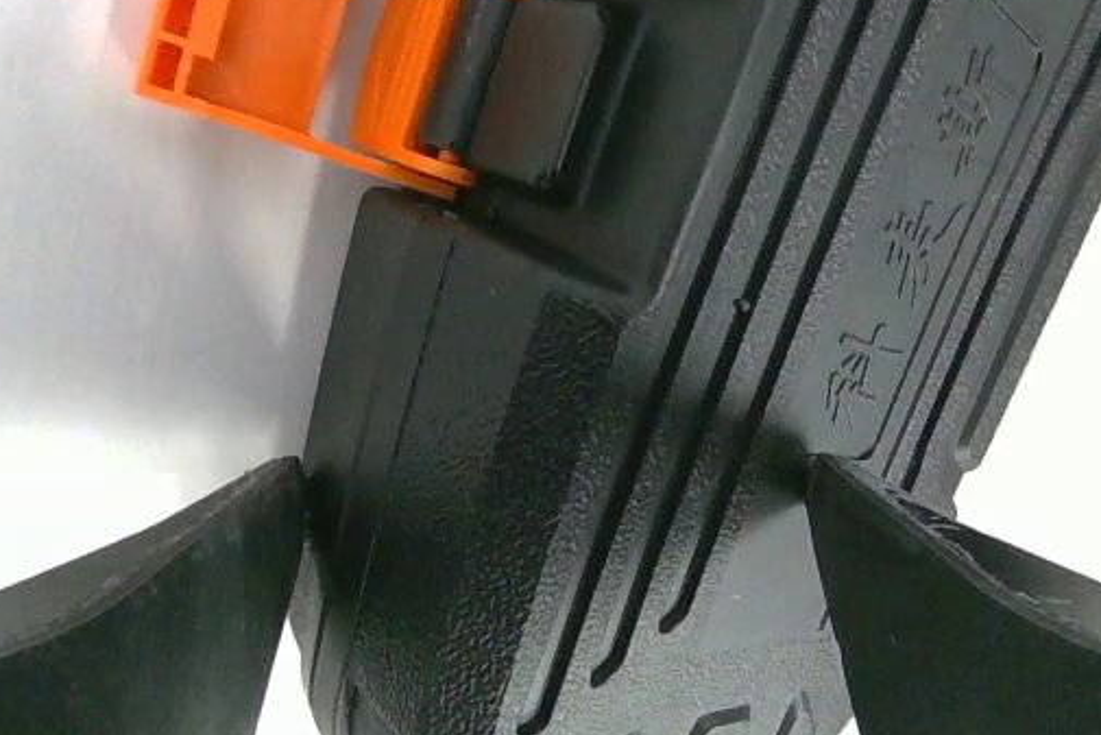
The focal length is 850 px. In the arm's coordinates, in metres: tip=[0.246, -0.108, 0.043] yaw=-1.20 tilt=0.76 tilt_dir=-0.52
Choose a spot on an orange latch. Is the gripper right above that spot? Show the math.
Orange latch: at (277, 9)
Going straight down, the gripper lands at: (554, 476)
Gap right in the image ≈ -0.027 m
Gap up in the image ≈ 0.076 m
Image right, in the arm's axes = (cos(yaw), sin(yaw)) = (cos(-1.20), sin(-1.20)) = (0.362, -0.932)
Image up, in the arm's axes = (-sin(yaw), cos(yaw)) = (0.932, 0.362)
Move = gap right × image right + gap up × image up = -0.027 × (0.362, -0.932) + 0.076 × (0.932, 0.362) = (0.061, 0.053) m
New position = tip + move = (0.246, -0.108) + (0.061, 0.053) = (0.307, -0.055) m
Distance to move = √(0.061² + 0.053²) = 0.081 m
Lined up (within 0.02 m)? 0.081 ≥ 0.02, so no
